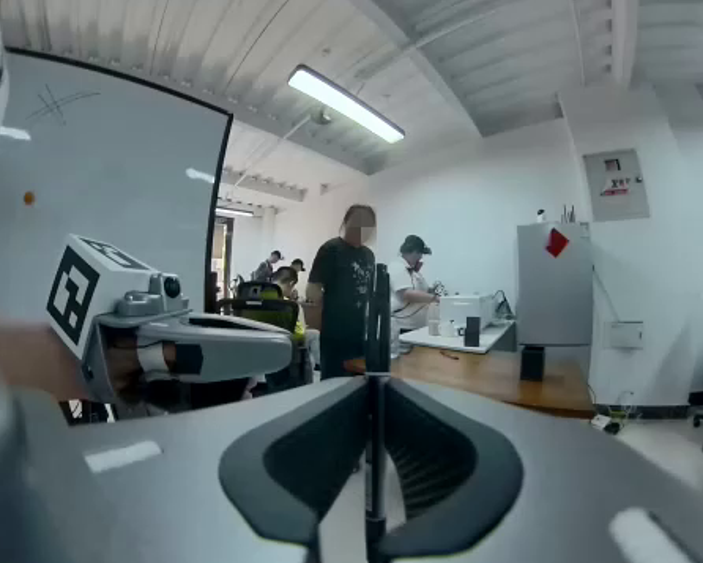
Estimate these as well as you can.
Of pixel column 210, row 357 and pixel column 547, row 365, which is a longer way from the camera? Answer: pixel column 547, row 365
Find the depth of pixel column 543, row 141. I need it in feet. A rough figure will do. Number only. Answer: 5
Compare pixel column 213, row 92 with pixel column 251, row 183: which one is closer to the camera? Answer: pixel column 213, row 92
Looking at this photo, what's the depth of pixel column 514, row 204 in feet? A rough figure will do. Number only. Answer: 6
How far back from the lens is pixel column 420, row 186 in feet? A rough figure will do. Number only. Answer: 9
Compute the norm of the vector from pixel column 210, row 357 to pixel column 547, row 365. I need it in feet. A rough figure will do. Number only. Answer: 4
